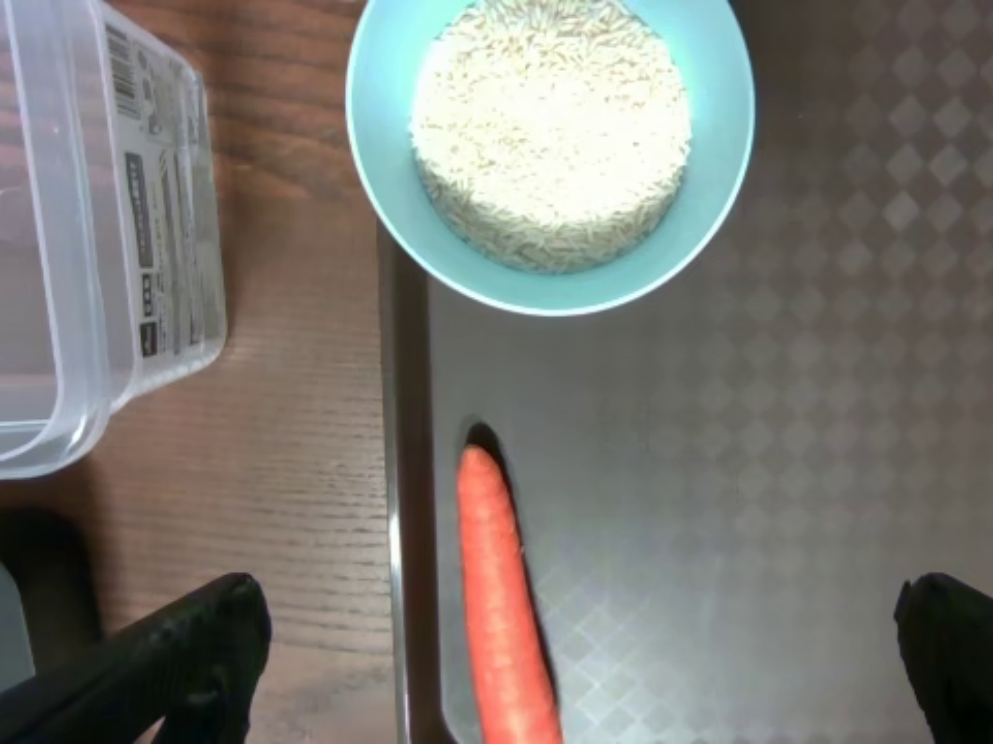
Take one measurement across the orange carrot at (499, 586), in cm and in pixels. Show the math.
True span ≈ 2.6 cm
Edge pixels: (463, 592), (531, 581)
Span in the image = √((531 − 463)² + (592 − 581)²) = 69 px
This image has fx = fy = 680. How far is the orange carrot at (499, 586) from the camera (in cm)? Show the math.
Distance = focal length × true span ÷ span in the image = 680 × 2.6 ÷ 69 = 25.6 cm
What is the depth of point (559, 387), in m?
0.26
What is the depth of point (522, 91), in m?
0.23
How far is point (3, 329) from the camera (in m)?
0.24
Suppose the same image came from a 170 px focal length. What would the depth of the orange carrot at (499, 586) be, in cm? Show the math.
Distance = focal length × true span ÷ span in the image = 170 × 2.6 ÷ 69 = 6.4 cm
